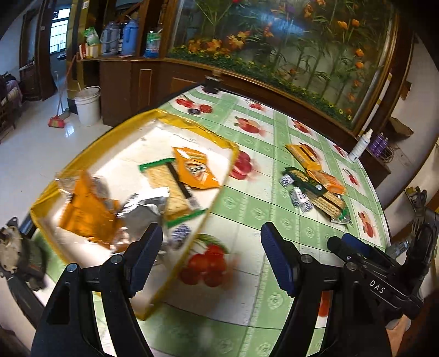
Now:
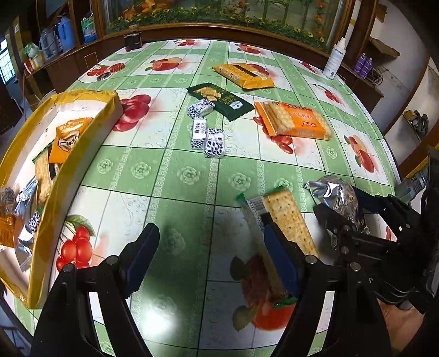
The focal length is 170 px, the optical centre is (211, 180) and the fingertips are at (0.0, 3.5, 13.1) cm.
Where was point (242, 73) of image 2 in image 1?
[306, 157]
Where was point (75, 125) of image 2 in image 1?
[194, 155]
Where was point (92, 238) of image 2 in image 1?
[226, 255]
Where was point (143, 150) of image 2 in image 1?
[256, 200]
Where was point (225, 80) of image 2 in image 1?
[293, 158]
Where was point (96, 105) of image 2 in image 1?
[209, 144]
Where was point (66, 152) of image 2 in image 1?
[195, 178]
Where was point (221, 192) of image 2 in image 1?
[302, 237]
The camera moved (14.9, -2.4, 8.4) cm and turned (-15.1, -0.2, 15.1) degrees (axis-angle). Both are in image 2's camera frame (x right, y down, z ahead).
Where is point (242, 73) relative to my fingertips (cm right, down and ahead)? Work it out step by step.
In image 1: (306, 157)
Lens distortion: too large to triangulate
Estimated depth ~ 25.4 cm
Right of the camera ~ 5.5 cm
Down from the camera ~ -18.9 cm
Offset = (right, down, depth) - fingertips = (5.5, -18.9, 25.4) - (0.0, 3.5, 13.1) = (5.5, -22.4, 12.3) cm
Between the fingers? no
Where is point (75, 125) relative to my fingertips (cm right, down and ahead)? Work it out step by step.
In image 1: (194, 155)
Lens distortion: too large to triangulate
Estimated depth ~ 17.3 cm
Right of the camera ~ -19.3 cm
Down from the camera ~ -7.7 cm
Offset = (right, down, depth) - fingertips = (-19.3, -7.7, 17.3) - (0.0, 3.5, 13.1) = (-19.3, -11.2, 4.2) cm
Between the fingers? no
